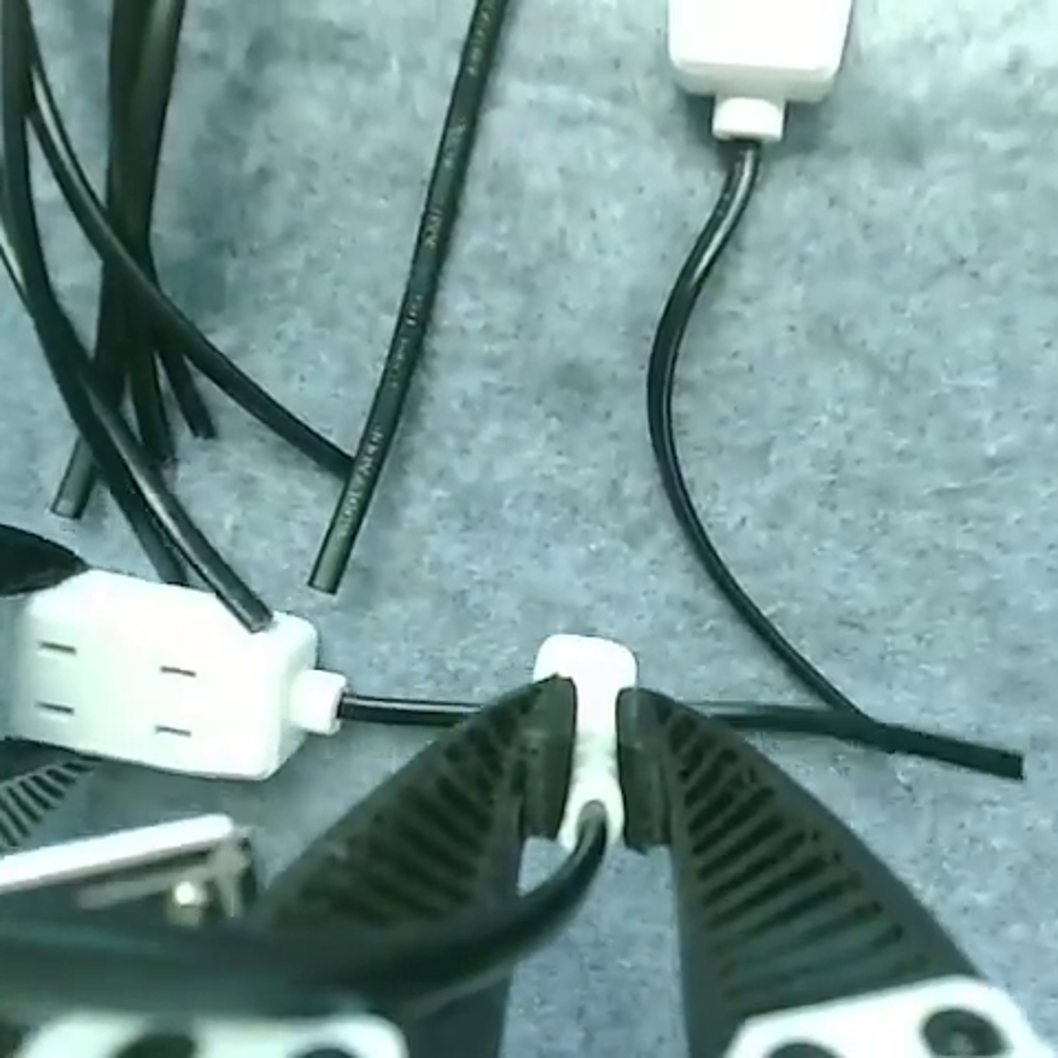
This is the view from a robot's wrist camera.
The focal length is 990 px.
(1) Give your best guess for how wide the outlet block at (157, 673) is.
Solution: 3.1 centimeters
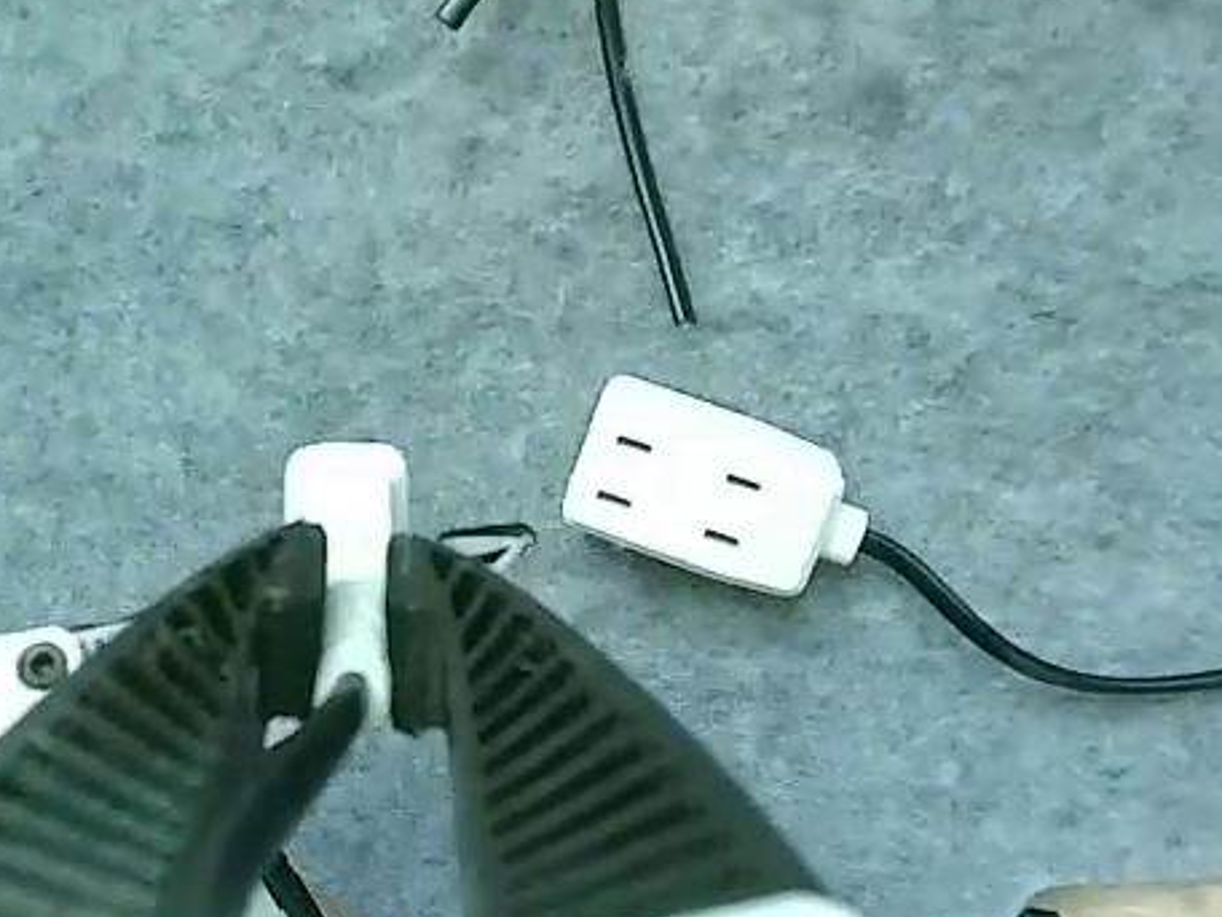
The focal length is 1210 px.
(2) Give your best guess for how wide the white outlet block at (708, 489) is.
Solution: 3.1 centimeters
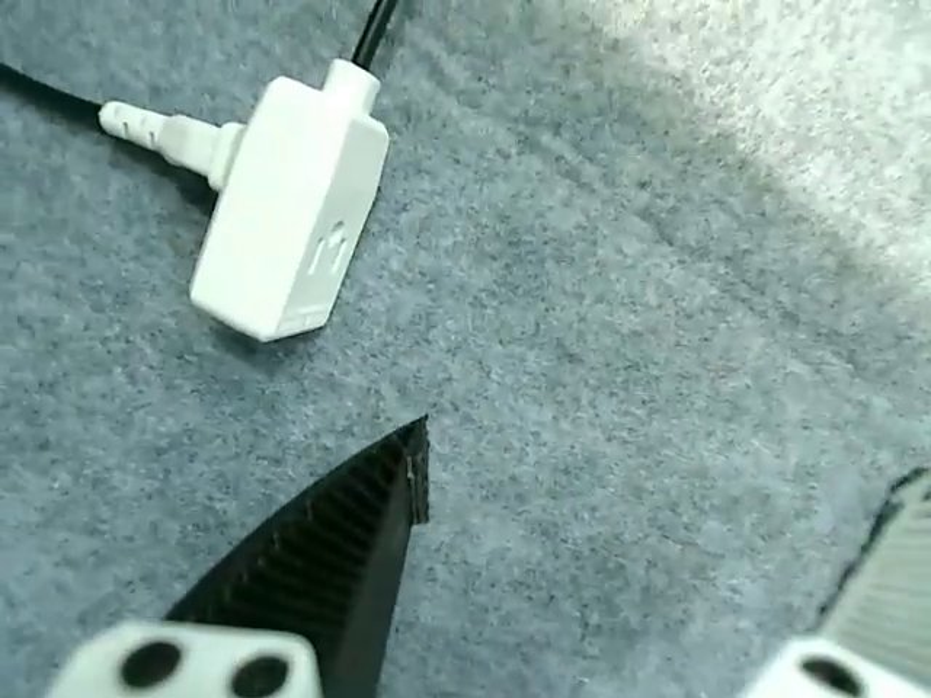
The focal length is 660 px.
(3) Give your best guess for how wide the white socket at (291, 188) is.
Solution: 3.0 centimeters
